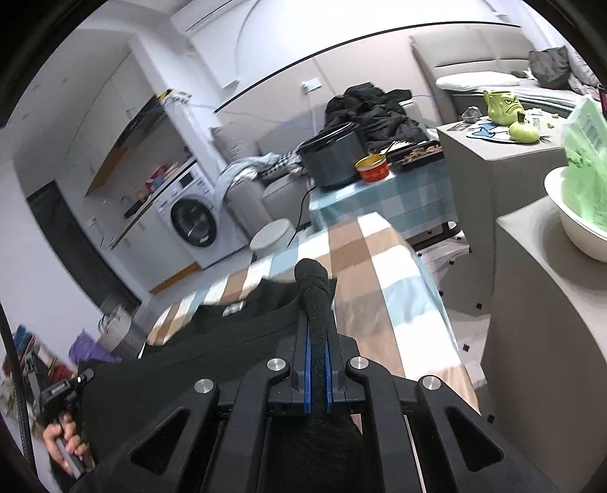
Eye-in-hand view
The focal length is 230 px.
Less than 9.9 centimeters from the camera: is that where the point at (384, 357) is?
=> Nope.
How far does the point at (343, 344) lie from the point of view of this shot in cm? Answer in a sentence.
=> The depth is 9.1 centimeters.
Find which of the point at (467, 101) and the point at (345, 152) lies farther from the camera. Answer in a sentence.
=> The point at (467, 101) lies farther out.
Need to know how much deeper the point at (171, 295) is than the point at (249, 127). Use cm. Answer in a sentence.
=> My estimate is 31.8 centimeters.
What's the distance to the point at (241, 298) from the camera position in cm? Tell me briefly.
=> About 46.2 centimeters.
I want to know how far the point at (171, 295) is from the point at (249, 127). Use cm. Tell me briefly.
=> Looks like 207.3 centimeters.
